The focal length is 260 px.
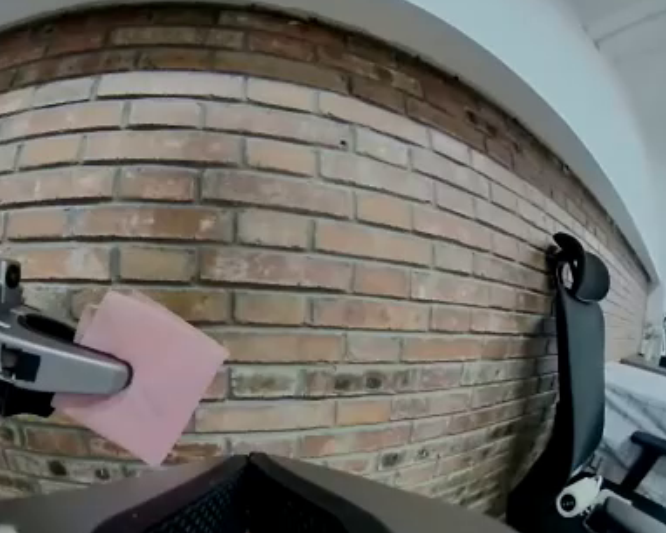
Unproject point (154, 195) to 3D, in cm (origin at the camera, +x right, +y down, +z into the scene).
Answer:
(-24.3, -11.4, 32.3)

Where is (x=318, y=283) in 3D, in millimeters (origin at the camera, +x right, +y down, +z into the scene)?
(-22, 25, 417)

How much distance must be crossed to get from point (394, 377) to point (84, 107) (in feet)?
2.318

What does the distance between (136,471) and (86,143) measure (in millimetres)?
540

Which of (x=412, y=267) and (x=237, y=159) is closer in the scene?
(x=237, y=159)

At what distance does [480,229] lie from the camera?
598mm

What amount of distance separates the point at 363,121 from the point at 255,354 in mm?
448

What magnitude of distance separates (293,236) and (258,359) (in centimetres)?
19.7

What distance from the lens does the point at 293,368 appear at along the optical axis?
39.3cm

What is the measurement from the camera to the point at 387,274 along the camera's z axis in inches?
18.76

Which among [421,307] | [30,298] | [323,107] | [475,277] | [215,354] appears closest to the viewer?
[215,354]

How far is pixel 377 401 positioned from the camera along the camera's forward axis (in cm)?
45.6

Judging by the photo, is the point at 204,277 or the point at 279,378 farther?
the point at 279,378

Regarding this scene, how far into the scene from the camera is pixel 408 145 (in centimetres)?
52.5

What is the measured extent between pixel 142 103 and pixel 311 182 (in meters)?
0.295

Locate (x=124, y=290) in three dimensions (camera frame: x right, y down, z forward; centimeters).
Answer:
(-28.5, 2.0, 29.2)

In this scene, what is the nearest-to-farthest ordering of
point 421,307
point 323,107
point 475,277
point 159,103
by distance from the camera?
1. point 159,103
2. point 323,107
3. point 421,307
4. point 475,277

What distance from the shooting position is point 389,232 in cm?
48.5

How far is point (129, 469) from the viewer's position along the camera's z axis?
253 mm

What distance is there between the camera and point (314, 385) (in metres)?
0.403

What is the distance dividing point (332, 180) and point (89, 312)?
0.393 meters

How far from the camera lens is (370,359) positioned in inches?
17.79

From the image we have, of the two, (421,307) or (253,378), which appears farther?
(421,307)
